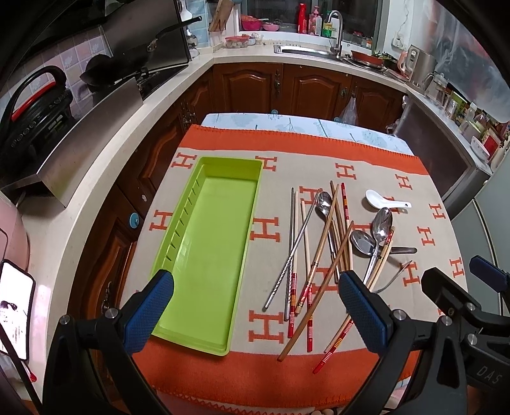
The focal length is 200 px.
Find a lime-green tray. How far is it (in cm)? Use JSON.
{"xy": [210, 255], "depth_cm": 28.5}
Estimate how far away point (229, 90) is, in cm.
89.5
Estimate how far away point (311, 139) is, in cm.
44.5
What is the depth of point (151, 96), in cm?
44.5
